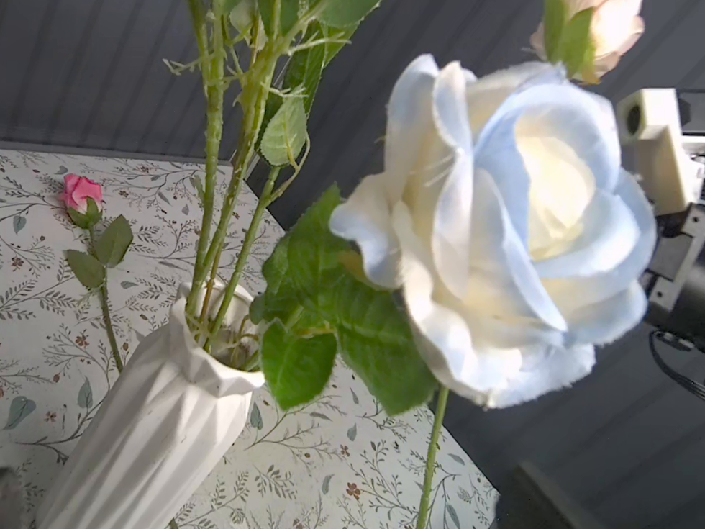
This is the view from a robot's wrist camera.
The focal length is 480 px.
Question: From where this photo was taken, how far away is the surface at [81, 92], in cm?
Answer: 64.4 centimeters

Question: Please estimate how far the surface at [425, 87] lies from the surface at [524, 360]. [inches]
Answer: 2.4 inches

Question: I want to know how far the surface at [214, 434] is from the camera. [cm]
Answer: 26.6 centimeters

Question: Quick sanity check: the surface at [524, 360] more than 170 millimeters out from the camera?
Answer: no

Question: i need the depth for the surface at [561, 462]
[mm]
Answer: 794 millimeters

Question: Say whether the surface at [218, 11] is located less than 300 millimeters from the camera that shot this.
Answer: yes

